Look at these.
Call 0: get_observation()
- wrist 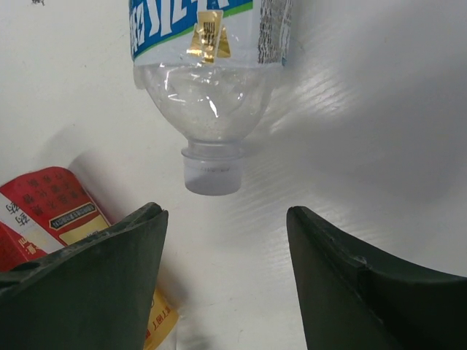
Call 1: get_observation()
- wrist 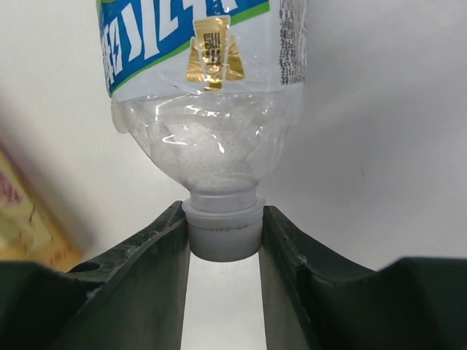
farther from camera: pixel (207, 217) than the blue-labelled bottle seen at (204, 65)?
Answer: Yes.
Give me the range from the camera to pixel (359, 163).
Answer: About 175 mm.
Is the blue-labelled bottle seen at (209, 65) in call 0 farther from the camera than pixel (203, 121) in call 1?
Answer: Yes.
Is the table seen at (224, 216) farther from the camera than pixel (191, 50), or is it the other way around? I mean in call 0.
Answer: The table seen at (224, 216).
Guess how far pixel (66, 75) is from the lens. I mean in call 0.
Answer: About 219 mm.
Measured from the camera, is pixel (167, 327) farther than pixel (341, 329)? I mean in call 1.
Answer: Yes.
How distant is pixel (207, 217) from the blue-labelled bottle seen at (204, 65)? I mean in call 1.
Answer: About 52 mm.
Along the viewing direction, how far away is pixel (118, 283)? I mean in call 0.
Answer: About 90 mm.
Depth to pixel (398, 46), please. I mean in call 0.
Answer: About 147 mm.
